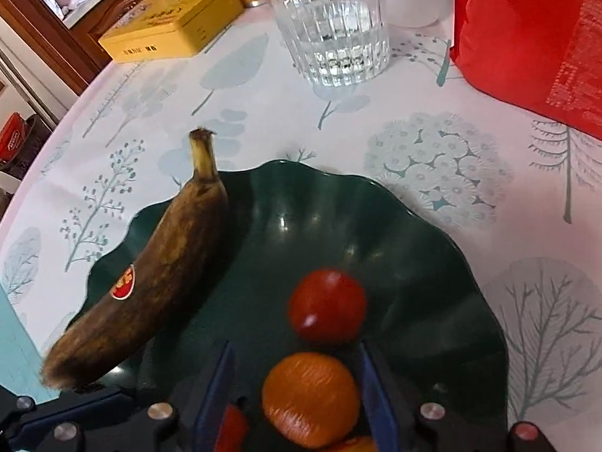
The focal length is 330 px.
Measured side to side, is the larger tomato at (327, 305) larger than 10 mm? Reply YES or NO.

YES

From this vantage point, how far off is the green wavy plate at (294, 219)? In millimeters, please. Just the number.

164

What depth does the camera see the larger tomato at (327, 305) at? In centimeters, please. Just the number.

13.1

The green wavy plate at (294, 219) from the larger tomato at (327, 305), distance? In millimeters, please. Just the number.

53

